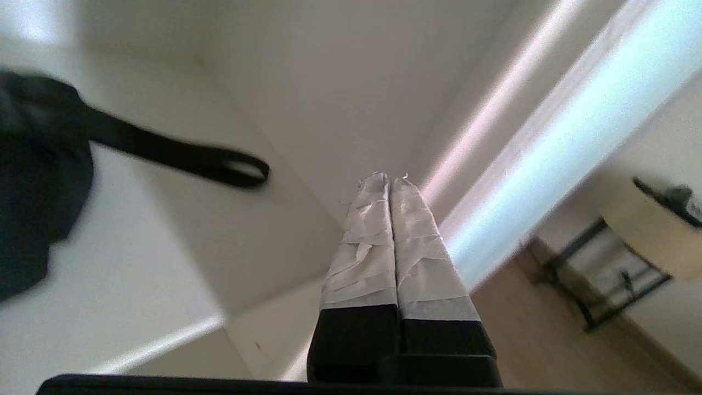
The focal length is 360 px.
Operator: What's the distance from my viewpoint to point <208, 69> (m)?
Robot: 0.584m.
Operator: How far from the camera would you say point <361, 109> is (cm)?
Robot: 40.1cm.
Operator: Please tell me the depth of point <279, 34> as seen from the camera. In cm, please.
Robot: 47.2cm.
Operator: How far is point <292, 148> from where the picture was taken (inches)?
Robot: 19.5in.
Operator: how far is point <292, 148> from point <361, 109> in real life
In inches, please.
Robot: 5.3in.
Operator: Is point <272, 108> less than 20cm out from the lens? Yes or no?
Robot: No.
